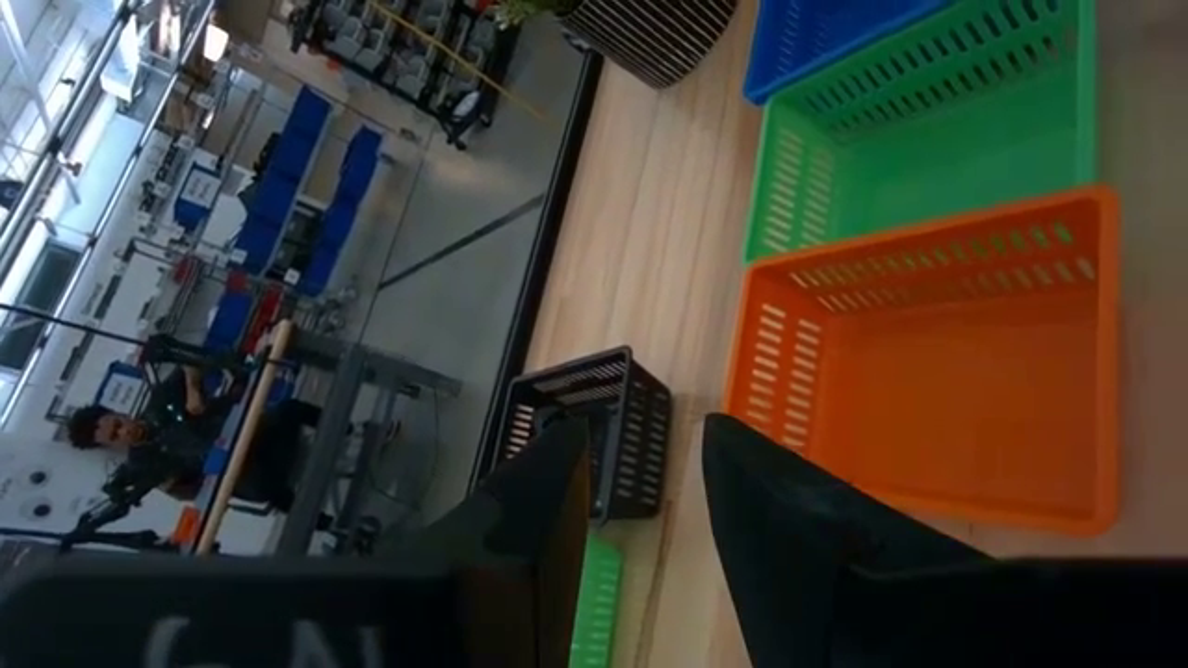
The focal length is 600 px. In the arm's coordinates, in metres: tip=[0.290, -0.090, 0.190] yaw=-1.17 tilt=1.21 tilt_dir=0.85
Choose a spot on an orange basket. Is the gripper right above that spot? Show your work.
Orange basket: at (925, 360)
Spot straight below the gripper: (1052, 618)
Error right in the picture ≈ -0.007 m
Error up in the picture ≈ 0.115 m
Picture right, in the arm's axes = (cos(yaw), sin(yaw)) = (cos(-1.17), sin(-1.17)) = (0.390, -0.921)
Picture up, in the arm's axes = (-sin(yaw), cos(yaw)) = (0.921, 0.390)
Move = error right · picture right + error up · picture up = -0.007 · (0.390, -0.921) + 0.115 · (0.921, 0.390) = (0.103, 0.051) m
New position = tip + move = (0.290, -0.090) + (0.103, 0.051) = (0.393, -0.039) m
Distance to move = √(0.103² + 0.051²) = 0.115 m
Lined up (within 0.02 m)? 0.115 ≥ 0.02, so no
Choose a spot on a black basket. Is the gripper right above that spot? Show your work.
Black basket: at (600, 386)
Spot straight below the gripper: (1052, 618)
Error right in the picture ≈ -0.217 m
Error up in the picture ≈ 0.194 m
Picture right, in the arm's axes = (cos(yaw), sin(yaw)) = (cos(-1.17), sin(-1.17)) = (0.390, -0.921)
Picture up, in the arm's axes = (-sin(yaw), cos(yaw)) = (0.921, 0.390)
Move = error right · picture right + error up · picture up = -0.217 · (0.390, -0.921) + 0.194 · (0.921, 0.390) = (0.094, 0.276) m
New position = tip + move = (0.290, -0.090) + (0.094, 0.276) = (0.384, 0.186) m
Distance to move = √(0.094² + 0.276²) = 0.292 m
Lined up (within 0.02 m)? 0.292 ≥ 0.02, so no
